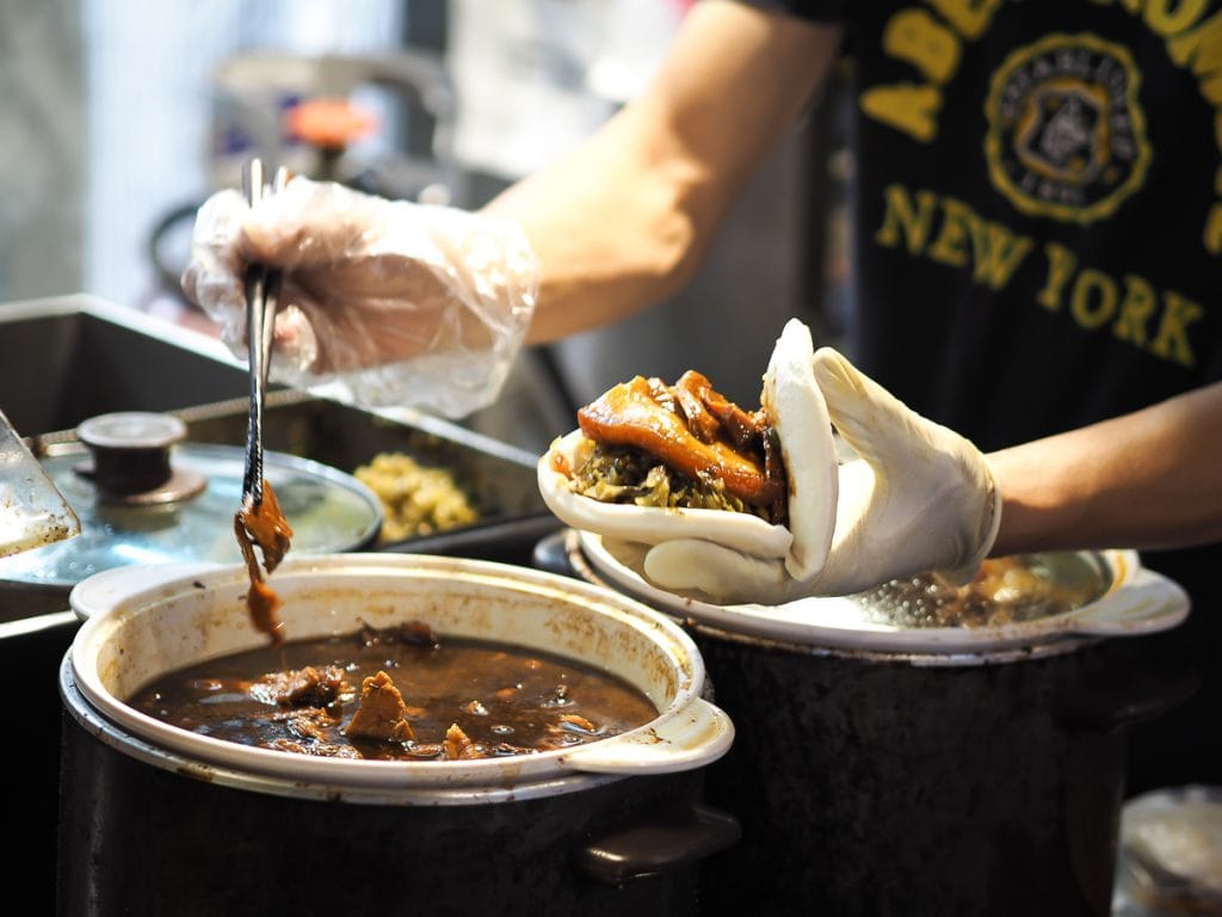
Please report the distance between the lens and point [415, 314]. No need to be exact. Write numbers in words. one thousand four hundred twenty-four millimetres
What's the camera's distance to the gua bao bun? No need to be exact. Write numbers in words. one thousand ninety-one millimetres
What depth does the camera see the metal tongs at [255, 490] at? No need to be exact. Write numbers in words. one thousand one hundred sixty-seven millimetres
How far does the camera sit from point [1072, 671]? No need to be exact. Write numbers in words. one thousand one hundred sixty-four millimetres
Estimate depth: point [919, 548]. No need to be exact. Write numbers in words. one thousand one hundred seventy-eight millimetres
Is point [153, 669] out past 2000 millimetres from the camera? no
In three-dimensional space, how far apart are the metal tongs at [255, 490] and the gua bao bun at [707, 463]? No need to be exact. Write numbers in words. two hundred thirty-eight millimetres
